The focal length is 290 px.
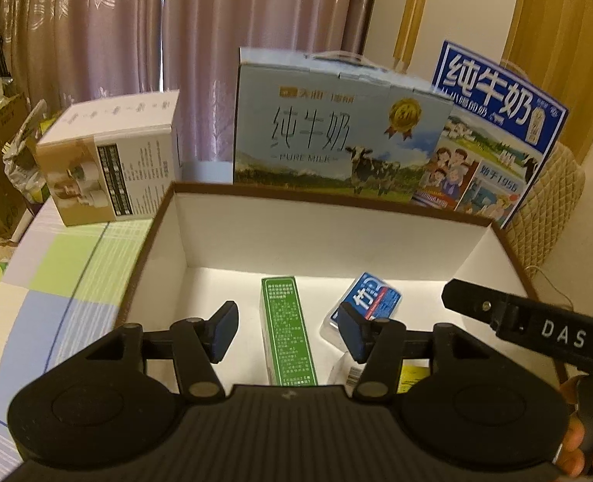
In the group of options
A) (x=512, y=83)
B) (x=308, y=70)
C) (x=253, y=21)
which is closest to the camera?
(x=308, y=70)

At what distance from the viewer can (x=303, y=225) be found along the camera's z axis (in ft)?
0.881

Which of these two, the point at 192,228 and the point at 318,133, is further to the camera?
the point at 318,133

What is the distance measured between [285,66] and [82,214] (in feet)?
1.022

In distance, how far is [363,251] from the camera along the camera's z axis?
0.298 meters

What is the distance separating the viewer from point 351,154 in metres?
0.345

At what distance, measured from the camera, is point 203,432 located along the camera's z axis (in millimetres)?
46

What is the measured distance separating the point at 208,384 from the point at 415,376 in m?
0.227

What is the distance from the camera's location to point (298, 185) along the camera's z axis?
1.193ft

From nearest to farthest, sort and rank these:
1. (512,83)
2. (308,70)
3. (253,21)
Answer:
(308,70), (512,83), (253,21)

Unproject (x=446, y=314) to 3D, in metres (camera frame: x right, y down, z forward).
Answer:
(0.186, 0.092, 0.316)

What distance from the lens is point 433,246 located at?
11.79 inches

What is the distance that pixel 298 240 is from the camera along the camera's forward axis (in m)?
0.283

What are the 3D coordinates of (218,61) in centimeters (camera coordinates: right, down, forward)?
(-32.6, -75.4, 101.1)

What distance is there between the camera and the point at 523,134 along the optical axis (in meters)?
0.315

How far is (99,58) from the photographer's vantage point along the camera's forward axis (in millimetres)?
860

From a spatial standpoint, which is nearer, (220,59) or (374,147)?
(374,147)

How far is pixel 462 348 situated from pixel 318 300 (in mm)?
231

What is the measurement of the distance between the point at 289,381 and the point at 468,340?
0.143 metres

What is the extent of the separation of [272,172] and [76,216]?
27.4 cm

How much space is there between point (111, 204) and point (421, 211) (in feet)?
1.193

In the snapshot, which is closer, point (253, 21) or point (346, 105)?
point (346, 105)

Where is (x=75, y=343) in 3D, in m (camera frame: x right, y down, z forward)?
(-0.224, 0.106, 0.215)
